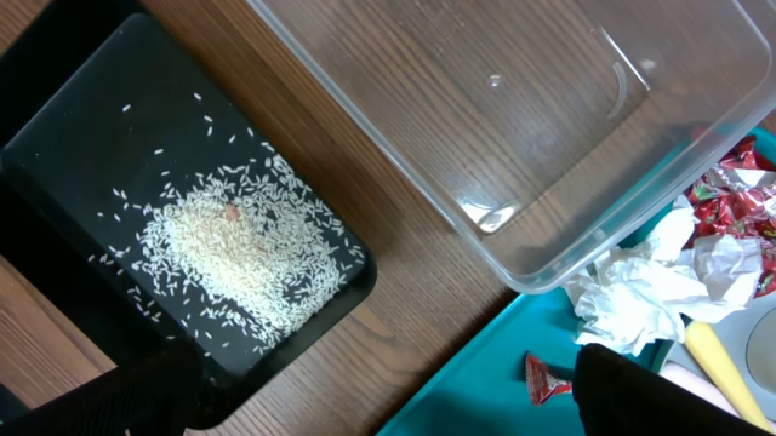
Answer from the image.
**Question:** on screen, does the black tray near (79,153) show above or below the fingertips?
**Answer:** above

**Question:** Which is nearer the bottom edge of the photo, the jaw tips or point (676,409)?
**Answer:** point (676,409)

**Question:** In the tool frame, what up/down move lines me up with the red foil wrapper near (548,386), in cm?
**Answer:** down by 15.9 centimetres

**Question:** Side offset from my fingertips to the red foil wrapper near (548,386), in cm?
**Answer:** right by 11.5 centimetres

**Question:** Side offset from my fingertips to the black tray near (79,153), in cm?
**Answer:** left by 23.0 centimetres

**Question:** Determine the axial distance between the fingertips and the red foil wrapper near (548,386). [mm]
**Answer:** 128 millimetres

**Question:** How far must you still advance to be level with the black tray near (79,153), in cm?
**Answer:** 21.1 centimetres

